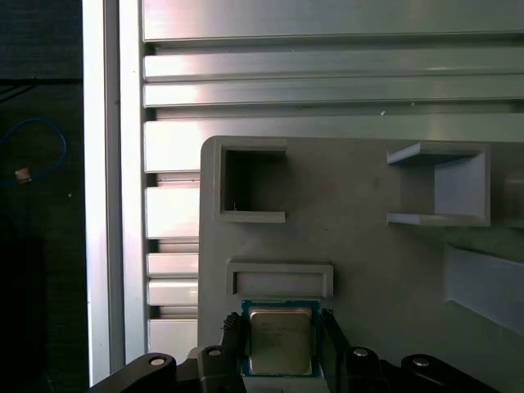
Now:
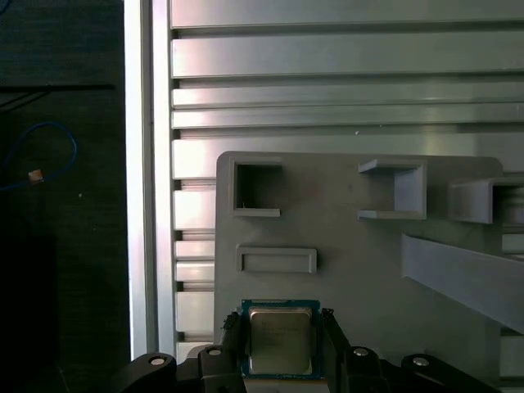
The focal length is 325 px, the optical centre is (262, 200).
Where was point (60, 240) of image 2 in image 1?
[48, 242]
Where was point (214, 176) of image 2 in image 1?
[198, 169]
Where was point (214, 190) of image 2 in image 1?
[198, 187]
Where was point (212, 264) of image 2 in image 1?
[196, 283]
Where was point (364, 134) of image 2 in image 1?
[393, 114]
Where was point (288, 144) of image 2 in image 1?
[295, 127]
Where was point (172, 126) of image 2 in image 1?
[144, 104]
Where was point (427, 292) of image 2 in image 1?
[477, 321]
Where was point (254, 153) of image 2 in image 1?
[250, 138]
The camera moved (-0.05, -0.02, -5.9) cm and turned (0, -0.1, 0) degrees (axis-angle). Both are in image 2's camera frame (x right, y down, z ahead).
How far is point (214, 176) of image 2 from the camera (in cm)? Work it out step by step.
In image 1: (198, 169)
Lens distortion: small
Without the rotation = (198, 169) rotated by (0, 0.1, 0) degrees = (199, 169)
Parallax in x = 199 − 214 = -15 px
Pixels from centre = 199 − 262 = -63 px
Depth = (focal length × move right − pixels from centre × move ahead) ÷ parallax = (325 × (-0.05) − (-63) × (-5.9)) ÷ (-15) = (-16.25 − 371.7) ÷ (-15) = -387.95 ÷ (-15) = 25.9 cm
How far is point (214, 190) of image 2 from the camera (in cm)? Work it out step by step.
In image 1: (198, 187)
Lens distortion: small
Without the rotation = (198, 187) rotated by (0, 0.1, 0) degrees = (199, 187)
Parallax in x = 199 − 214 = -15 px
Pixels from centre = 199 − 262 = -63 px
Depth = (focal length × move right − pixels from centre × move ahead) ÷ parallax = (325 × (-0.05) − (-63) × (-5.9)) ÷ (-15) = (-16.25 − 371.7) ÷ (-15) = -387.95 ÷ (-15) = 25.9 cm
